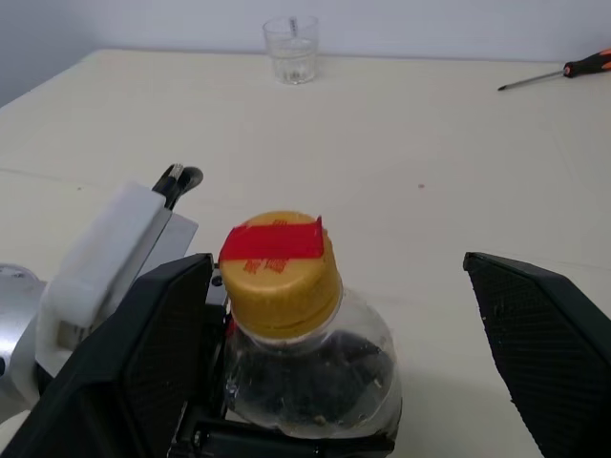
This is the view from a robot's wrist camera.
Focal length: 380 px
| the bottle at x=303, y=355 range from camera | 4 inches |
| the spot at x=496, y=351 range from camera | 3 inches |
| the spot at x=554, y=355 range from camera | 3 inches |
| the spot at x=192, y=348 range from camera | 3 inches |
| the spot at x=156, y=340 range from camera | 3 inches |
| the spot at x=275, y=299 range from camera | 3 inches |
